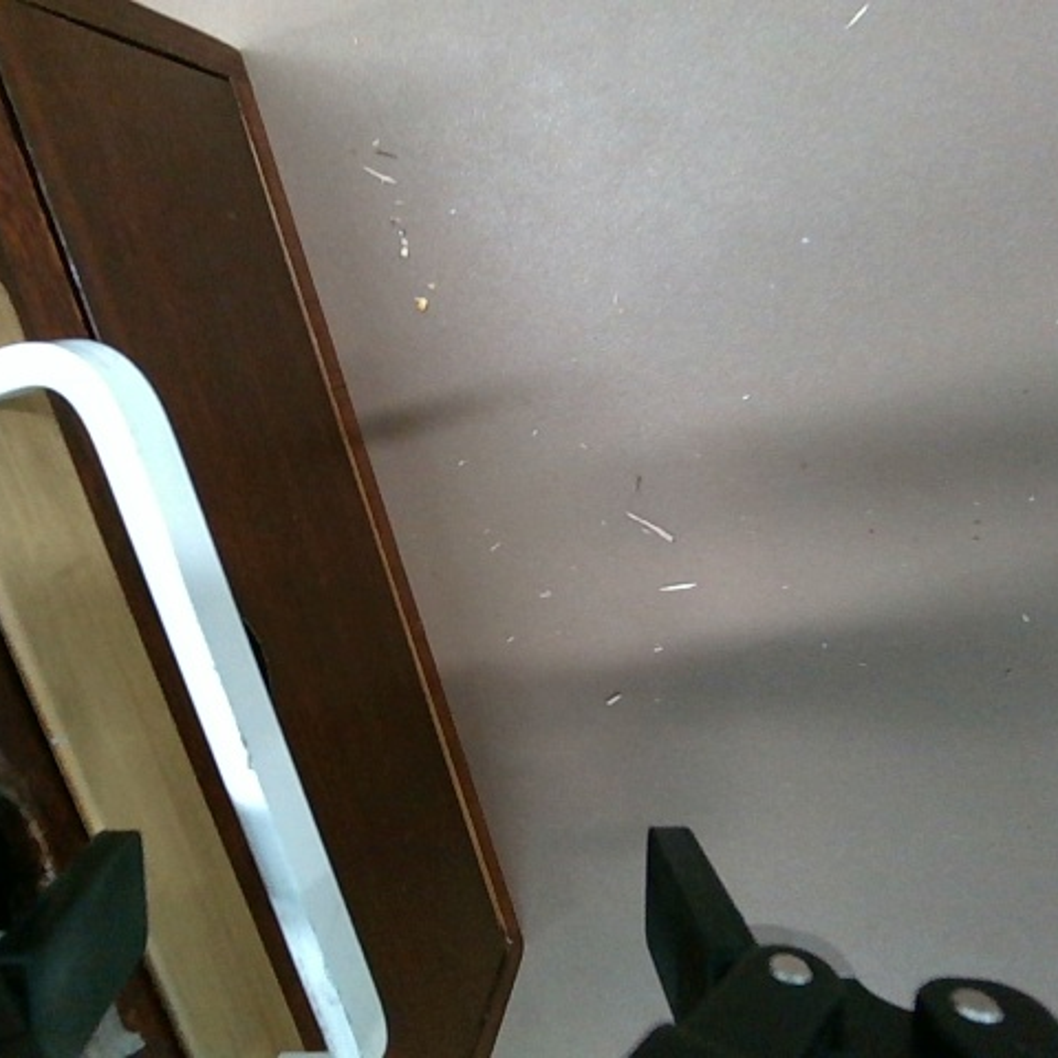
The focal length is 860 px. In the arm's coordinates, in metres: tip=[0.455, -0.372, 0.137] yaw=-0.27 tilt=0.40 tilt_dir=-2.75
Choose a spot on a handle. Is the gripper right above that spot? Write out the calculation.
Handle: pixel (159, 530)
Where the gripper would land: (550, 587)
Gap right in the image ≈ -0.037 m
Gap up in the image ≈ 0.067 m
Image right, in the arm's axes = (cos(yaw), sin(yaw)) = (cos(-0.27), sin(-0.27)) = (0.964, -0.267)
Image up, in the arm's axes = (-sin(yaw), cos(yaw)) = (0.267, 0.964)
Move = gap right * image right + gap up * image up = -0.037 * (0.964, -0.267) + 0.067 * (0.267, 0.964) = (-0.018, 0.074) m
Goal = tip + move = (0.455, -0.372) + (-0.018, 0.074) = (0.437, -0.298) m
Length of the move = sqrt((-0.018)^2 + 0.074^2) = 0.076 m
Lined up (within 0.02 m)? 0.076 >= 0.02, so no
